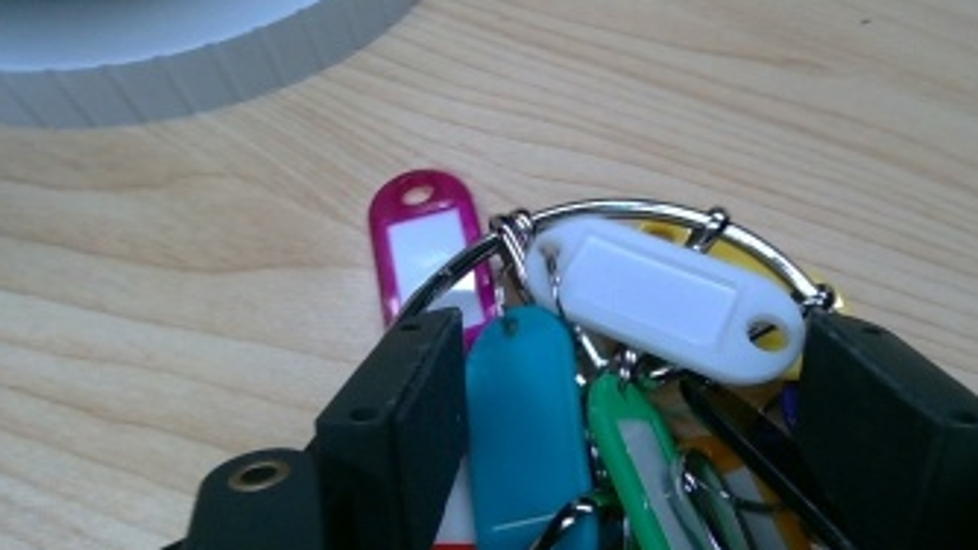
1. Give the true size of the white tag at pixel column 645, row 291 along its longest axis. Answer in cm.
4.4 cm
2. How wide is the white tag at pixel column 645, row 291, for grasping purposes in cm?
1.8 cm
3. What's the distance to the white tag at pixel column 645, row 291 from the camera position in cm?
10.4 cm
